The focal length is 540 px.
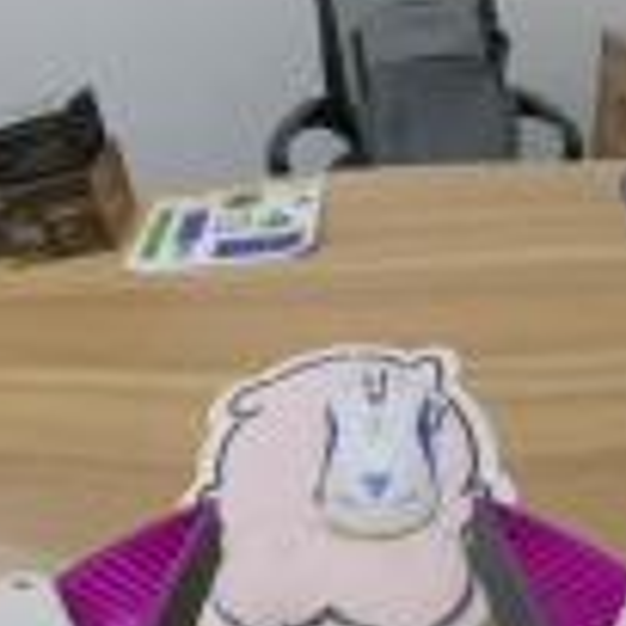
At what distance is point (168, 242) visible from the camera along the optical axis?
0.556m

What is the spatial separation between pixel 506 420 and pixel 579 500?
76mm

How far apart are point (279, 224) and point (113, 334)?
0.202m

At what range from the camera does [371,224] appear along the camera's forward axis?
0.528 metres

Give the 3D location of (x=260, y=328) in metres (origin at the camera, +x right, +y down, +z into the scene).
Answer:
(-0.043, 0.012, 0.438)

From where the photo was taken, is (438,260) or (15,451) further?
(438,260)

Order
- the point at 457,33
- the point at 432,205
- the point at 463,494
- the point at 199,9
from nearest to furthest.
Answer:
1. the point at 463,494
2. the point at 432,205
3. the point at 457,33
4. the point at 199,9

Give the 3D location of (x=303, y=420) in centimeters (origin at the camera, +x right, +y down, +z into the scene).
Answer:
(-0.6, 7.2, 35.8)

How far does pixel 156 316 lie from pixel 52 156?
21.4 cm

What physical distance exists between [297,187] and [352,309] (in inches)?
8.69

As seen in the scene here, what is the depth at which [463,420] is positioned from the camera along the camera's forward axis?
336 millimetres

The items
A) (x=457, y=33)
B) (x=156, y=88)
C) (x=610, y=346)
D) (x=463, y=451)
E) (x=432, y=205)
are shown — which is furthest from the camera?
(x=156, y=88)

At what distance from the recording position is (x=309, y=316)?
1.441ft

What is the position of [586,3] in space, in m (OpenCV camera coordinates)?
(0.805, -0.919, 1.245)

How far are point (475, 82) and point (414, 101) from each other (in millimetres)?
138

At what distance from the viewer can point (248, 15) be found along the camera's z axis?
1.411 metres

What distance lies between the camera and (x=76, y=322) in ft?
1.587

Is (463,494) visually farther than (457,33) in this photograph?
No

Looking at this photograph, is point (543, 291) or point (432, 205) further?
point (432, 205)

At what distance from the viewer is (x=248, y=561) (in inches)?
10.79

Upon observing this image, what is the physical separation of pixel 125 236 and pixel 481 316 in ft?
1.309

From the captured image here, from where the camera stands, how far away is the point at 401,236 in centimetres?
50.3

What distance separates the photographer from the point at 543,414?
33.2cm
